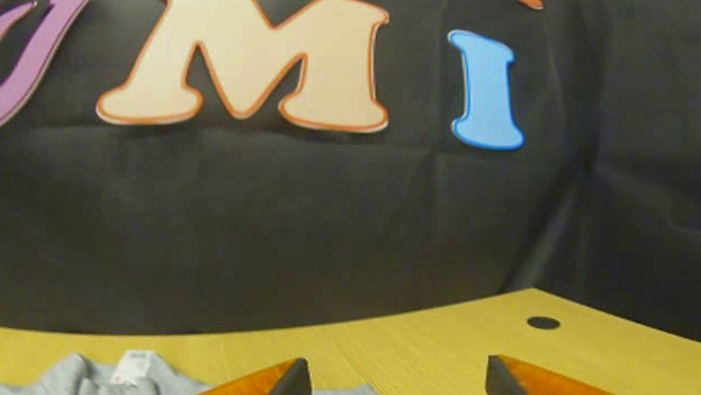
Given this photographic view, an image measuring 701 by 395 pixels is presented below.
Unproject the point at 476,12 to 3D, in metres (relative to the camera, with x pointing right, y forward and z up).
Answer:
(0.217, 0.562, 0.406)

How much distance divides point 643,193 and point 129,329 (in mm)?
1019

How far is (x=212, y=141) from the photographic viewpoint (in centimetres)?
46.1

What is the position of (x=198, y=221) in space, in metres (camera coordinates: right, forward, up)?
(-0.211, 0.461, -0.032)

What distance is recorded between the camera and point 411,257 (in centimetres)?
55.3

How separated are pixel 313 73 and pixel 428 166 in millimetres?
236

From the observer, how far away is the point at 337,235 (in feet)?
1.660

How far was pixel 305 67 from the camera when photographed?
476mm

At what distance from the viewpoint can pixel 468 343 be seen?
1.586 feet

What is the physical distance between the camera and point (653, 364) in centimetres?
32.6

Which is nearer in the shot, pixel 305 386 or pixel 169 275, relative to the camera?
pixel 305 386

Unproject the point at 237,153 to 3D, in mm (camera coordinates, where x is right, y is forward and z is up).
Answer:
(-155, 468, 70)

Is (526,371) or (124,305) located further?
(124,305)

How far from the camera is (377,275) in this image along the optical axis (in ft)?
1.759

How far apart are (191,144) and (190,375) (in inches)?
13.38

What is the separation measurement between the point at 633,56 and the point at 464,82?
0.505 m

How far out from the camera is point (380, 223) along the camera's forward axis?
528mm

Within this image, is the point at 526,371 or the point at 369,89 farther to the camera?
the point at 369,89

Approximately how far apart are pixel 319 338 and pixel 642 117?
33.19 inches

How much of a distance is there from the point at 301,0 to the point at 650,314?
1.024 meters

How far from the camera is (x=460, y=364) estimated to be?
42.4 centimetres
